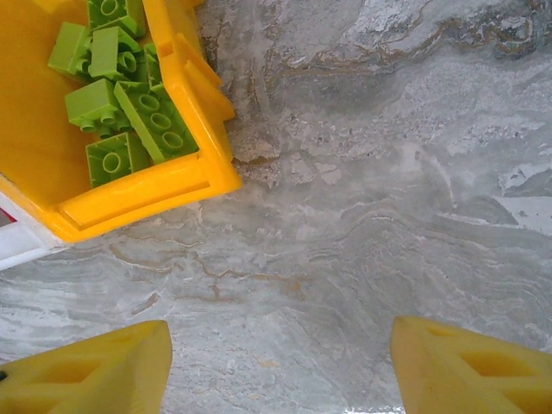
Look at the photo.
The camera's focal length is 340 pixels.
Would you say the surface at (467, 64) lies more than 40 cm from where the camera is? No.
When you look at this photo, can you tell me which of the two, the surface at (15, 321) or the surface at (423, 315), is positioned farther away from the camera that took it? The surface at (15, 321).
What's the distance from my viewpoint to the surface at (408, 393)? 8.4 cm.
